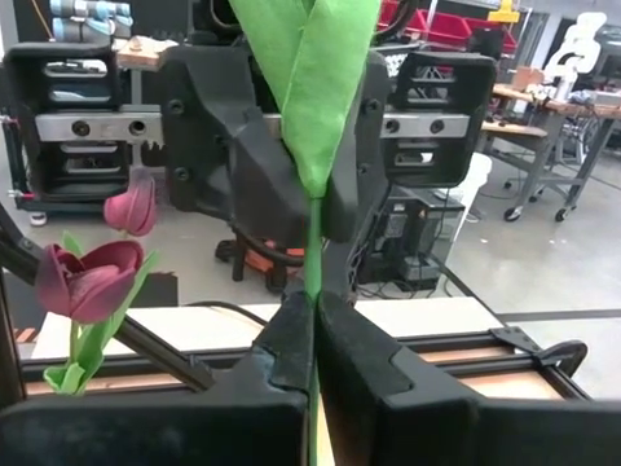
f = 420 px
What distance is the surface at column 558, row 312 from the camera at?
Estimated at 2448 mm.
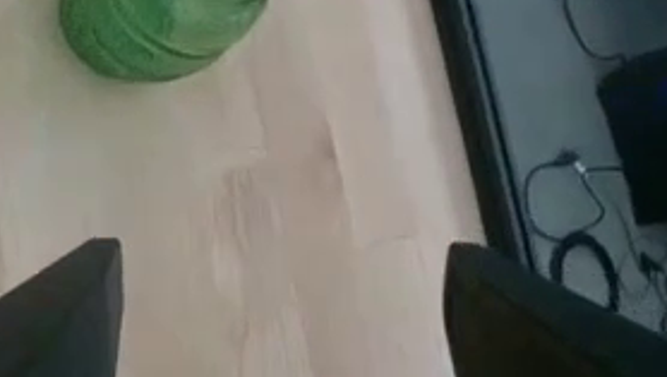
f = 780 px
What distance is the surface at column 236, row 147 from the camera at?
Estimated at 368 mm.
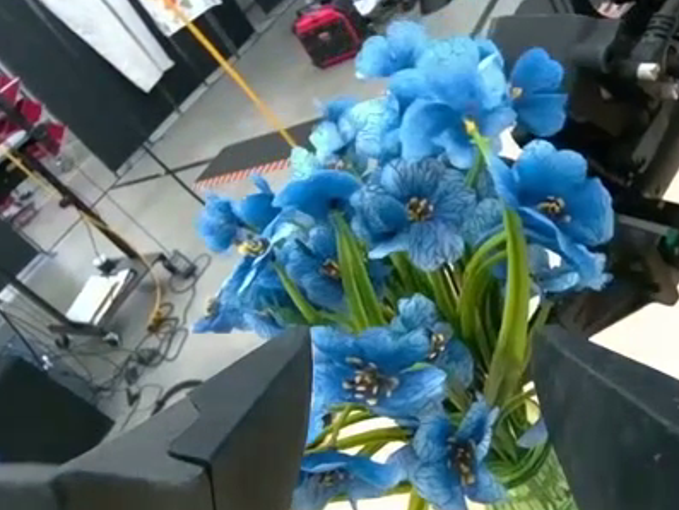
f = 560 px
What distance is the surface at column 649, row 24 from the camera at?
Estimated at 208 mm.
